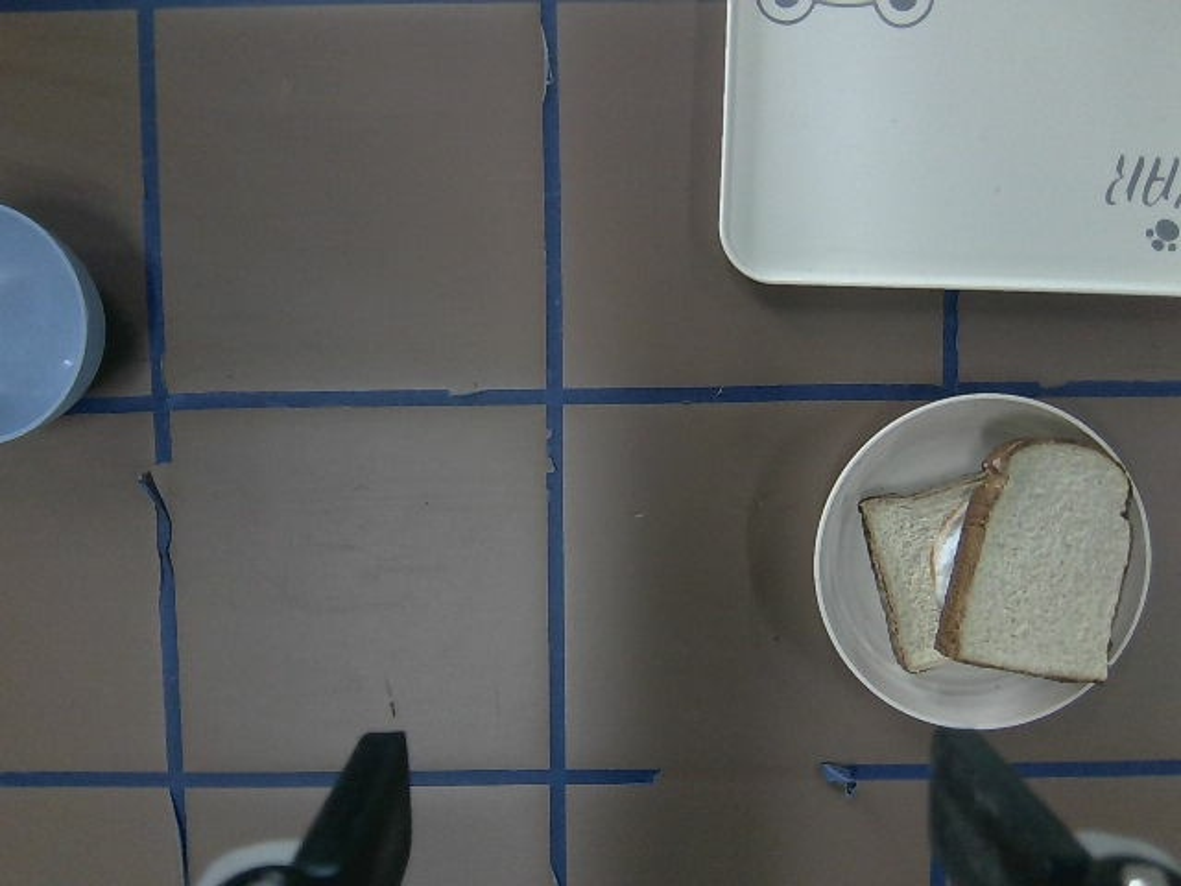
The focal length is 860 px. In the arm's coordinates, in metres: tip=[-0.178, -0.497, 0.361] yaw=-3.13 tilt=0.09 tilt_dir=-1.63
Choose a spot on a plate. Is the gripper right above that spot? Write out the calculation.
Plate: at (942, 442)
Spot straight below the gripper: (617, 529)
Offset right in the image ≈ 0.195 m
Offset up in the image ≈ 0.051 m
Image right, in the arm's axes = (cos(yaw), sin(yaw)) = (cos(-3.13), sin(-3.13)) = (-1.000, -0.012)
Image up, in the arm's axes = (-sin(yaw), cos(yaw)) = (0.012, -1.000)
Move = offset right × image right + offset up × image up = 0.195 × (-1.000, -0.012) + 0.051 × (0.012, -1.000) = (-0.194, -0.053) m
Target = tip + move = (-0.178, -0.497) + (-0.194, -0.053) = (-0.372, -0.550) m
Length of the move = √((-0.194)² + (-0.053)²) = 0.201 m
Lined up (within 0.02 m)? 0.201 ≥ 0.02, so no
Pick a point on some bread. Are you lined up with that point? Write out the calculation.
Bread: at (1043, 552)
Spot straight below the gripper: (617, 529)
Offset right in the image ≈ 0.236 m
Offset up in the image ≈ -0.012 m
Image right, in the arm's axes = (cos(yaw), sin(yaw)) = (cos(-3.13), sin(-3.13)) = (-1.000, -0.012)
Image up, in the arm's axes = (-sin(yaw), cos(yaw)) = (0.012, -1.000)
Move = offset right × image right + offset up × image up = 0.236 × (-1.000, -0.012) + (-0.012) × (0.012, -1.000) = (-0.236, 0.009) m
Target = tip + move = (-0.178, -0.497) + (-0.236, 0.009) = (-0.414, -0.488) m
Length of the move = √((-0.236)² + 0.009²) = 0.236 m
Lined up (within 0.02 m)? 0.236 ≥ 0.02, so no
